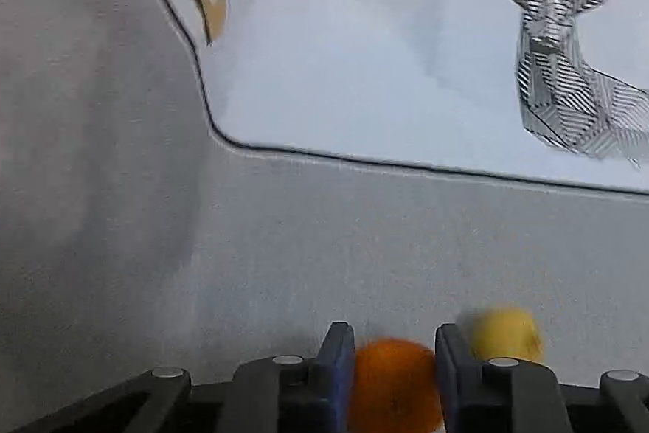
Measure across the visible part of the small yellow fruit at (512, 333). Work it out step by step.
True size ≈ 2.4 cm
Edge pixels: (474, 332), (539, 335)
Apparent size = √((539 − 474)² + (335 − 332)²) = 65 px
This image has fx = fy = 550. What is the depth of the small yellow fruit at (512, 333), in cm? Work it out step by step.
Distance from the camera = focal length × true size / apparent size = 550 × 2.4 / 65 = 20.3 cm
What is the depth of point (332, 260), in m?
0.224
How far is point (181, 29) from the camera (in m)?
0.190
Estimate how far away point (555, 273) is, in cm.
23.4
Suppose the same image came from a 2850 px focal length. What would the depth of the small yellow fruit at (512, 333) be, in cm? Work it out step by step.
Distance from the camera = focal length × true size / apparent size = 2850 × 2.4 / 65 = 105.2 cm
